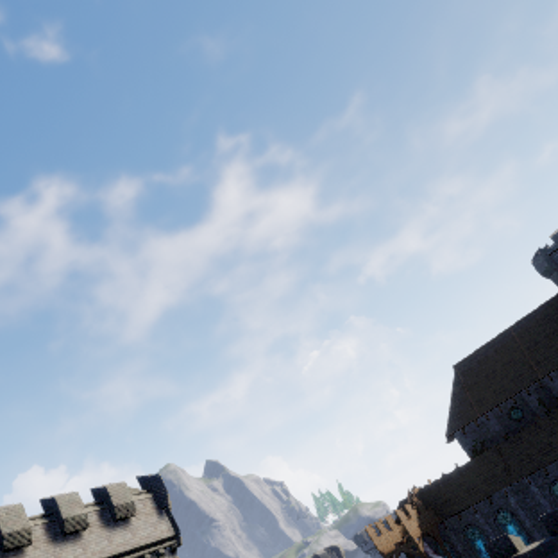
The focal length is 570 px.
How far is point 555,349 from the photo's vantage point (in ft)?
162

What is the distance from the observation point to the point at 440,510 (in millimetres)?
48994

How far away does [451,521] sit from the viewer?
48.4 m

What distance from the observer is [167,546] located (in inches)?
1095

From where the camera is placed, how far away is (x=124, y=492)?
27535 mm

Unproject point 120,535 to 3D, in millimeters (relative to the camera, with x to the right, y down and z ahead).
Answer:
(-7893, 12733, 26159)

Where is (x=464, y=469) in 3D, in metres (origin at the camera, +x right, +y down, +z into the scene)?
(16.00, 16.90, 49.76)

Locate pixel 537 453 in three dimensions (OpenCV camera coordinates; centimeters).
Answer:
(2031, 1412, 4592)

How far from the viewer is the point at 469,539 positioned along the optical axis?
1868 inches

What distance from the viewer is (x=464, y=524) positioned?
157ft

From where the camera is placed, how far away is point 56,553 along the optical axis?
2313 centimetres

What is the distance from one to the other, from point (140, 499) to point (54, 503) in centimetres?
526

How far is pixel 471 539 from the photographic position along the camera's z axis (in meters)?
47.4
